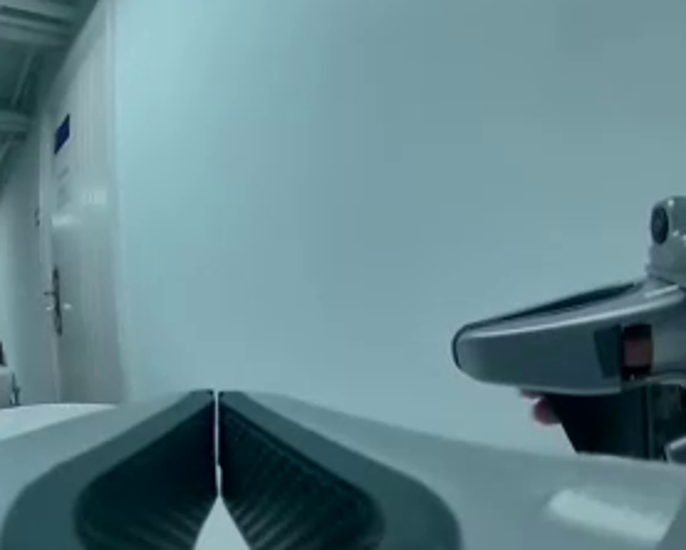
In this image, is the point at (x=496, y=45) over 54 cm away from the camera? no
